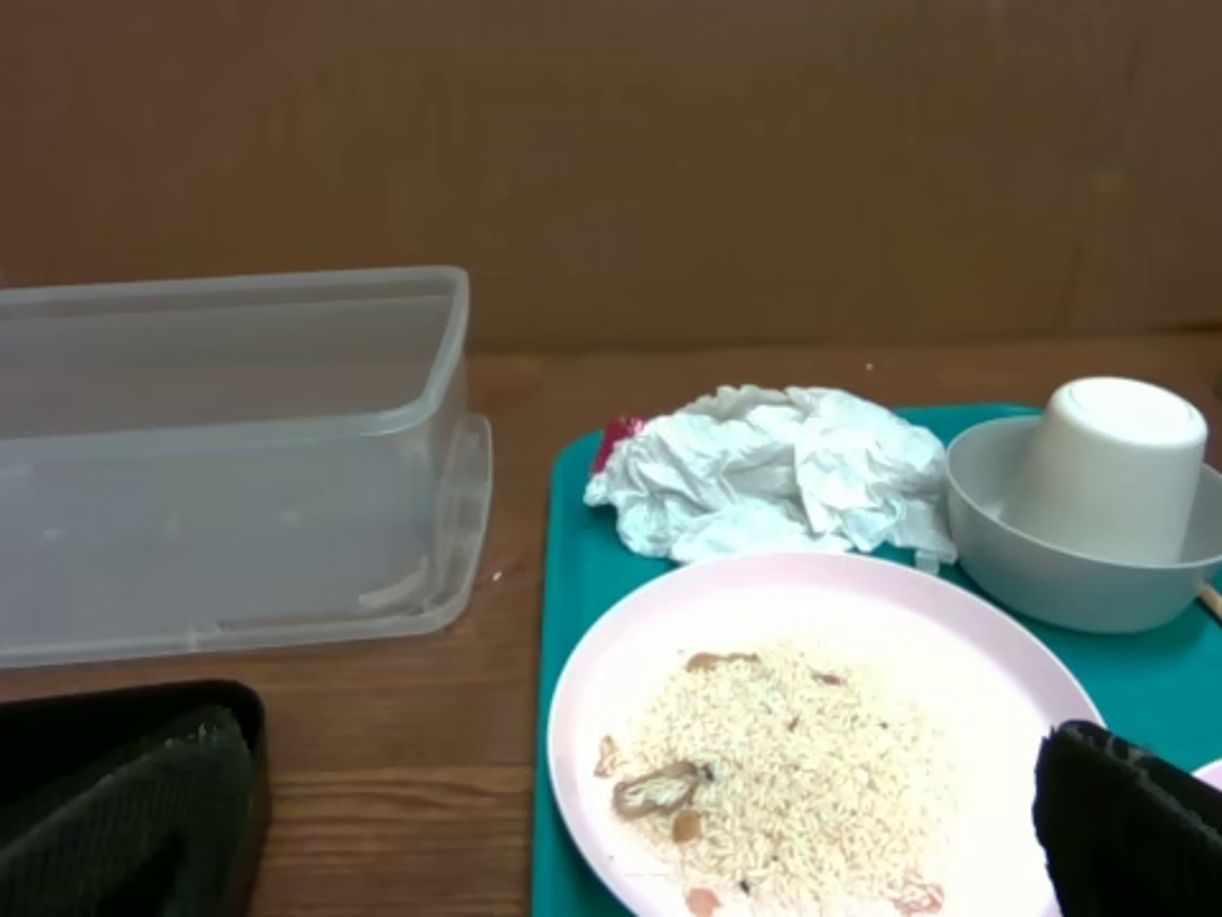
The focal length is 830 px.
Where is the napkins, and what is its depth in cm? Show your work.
Position in the image: (772, 472)
Endpoints: (600, 468), (943, 482)
Size in the image = √((943 - 600)² + (482 - 468)²) = 343 px
True size ≈ 16.4 cm
Depth = focal length × true size / size in the image = 830 × 16.4 / 343 = 39.7 cm
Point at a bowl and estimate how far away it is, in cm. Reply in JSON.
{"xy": [1095, 592], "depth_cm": 31.4}
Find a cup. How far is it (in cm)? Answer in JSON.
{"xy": [1116, 459], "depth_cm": 31.2}
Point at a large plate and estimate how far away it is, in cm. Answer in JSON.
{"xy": [1006, 701], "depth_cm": 29.3}
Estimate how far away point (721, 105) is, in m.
0.53
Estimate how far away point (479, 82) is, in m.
0.52
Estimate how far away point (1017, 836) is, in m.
0.26
